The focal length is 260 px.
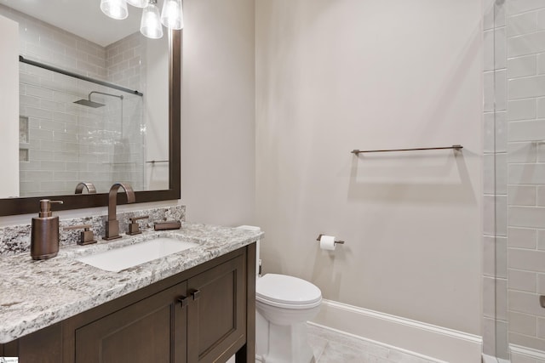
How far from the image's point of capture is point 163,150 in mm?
1502

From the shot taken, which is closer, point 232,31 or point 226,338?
point 226,338

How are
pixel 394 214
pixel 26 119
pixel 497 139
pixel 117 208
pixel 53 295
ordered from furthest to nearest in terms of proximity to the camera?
pixel 394 214, pixel 497 139, pixel 117 208, pixel 26 119, pixel 53 295

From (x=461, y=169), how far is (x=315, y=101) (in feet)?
3.52

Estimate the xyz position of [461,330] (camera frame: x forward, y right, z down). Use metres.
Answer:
(1.62, 1.15, 0.91)

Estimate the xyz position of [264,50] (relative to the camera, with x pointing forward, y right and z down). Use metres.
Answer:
(2.26, -0.07, -1.12)

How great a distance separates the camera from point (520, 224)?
1.45m

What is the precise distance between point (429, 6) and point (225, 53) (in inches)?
54.2

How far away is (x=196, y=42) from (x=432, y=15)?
150 centimetres

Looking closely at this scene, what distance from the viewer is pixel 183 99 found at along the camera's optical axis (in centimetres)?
161

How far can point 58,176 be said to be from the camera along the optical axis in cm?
108

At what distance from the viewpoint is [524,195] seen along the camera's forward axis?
143cm

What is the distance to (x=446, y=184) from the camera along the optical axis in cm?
164

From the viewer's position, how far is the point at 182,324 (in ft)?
2.88

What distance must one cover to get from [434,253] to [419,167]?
0.55 m

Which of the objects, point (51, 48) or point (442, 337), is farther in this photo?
point (442, 337)

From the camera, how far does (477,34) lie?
1.55 meters

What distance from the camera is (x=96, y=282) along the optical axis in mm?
692

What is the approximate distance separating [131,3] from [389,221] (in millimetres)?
1913

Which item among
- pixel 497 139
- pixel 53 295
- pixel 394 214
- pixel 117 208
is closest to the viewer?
pixel 53 295

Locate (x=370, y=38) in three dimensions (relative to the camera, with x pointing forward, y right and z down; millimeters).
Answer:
(1842, 685, -996)

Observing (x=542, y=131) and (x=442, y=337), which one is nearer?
(x=542, y=131)

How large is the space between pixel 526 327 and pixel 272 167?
1.86 m
